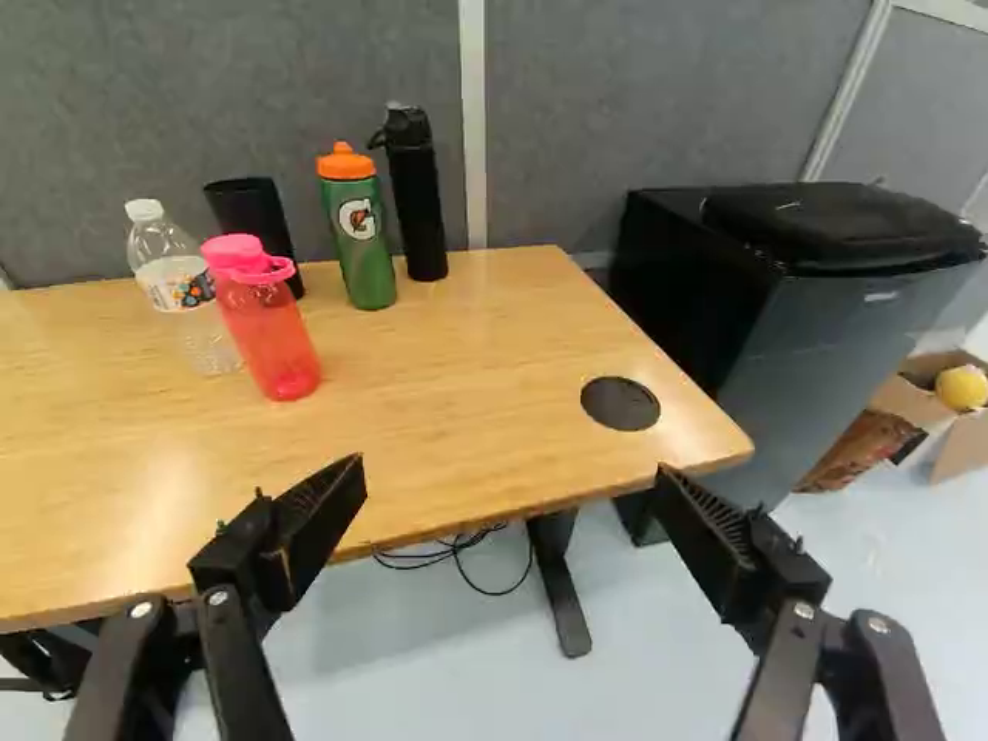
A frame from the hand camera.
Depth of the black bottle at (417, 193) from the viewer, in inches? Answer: 22.5 inches
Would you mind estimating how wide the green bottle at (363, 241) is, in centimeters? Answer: 6.5 centimeters
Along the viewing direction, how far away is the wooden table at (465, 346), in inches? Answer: 20.4 inches
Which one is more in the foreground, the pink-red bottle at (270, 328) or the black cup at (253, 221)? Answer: The pink-red bottle
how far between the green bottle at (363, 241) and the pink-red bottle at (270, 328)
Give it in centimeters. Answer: 21.2 centimeters
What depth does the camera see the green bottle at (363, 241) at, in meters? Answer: 0.515 meters
